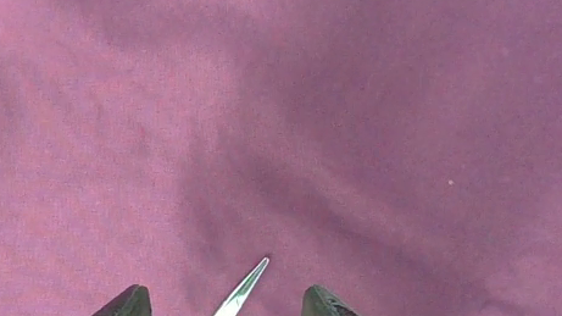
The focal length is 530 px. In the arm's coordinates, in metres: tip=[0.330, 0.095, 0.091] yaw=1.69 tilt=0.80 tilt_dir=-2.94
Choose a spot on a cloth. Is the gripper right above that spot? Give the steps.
Cloth: pixel (418, 112)
Going straight down, the gripper lands at: (243, 258)
Error right in the picture: about 0.074 m
Error up in the picture: about 0.063 m
Picture right, in the arm's axes = (cos(yaw), sin(yaw)) = (cos(1.69), sin(1.69)) = (-0.119, 0.993)
Picture up, in the arm's axes = (-sin(yaw), cos(yaw)) = (-0.993, -0.119)
Move = error right * picture right + error up * picture up = 0.074 * (-0.119, 0.993) + 0.063 * (-0.993, -0.119) = (-0.071, 0.066) m
Target = tip + move = (0.330, 0.095) + (-0.071, 0.066) = (0.259, 0.161) m
Distance to move = sqrt((-0.071)^2 + 0.066^2) = 0.097 m
Lined up (within 0.02 m)? 0.097 >= 0.02, so no
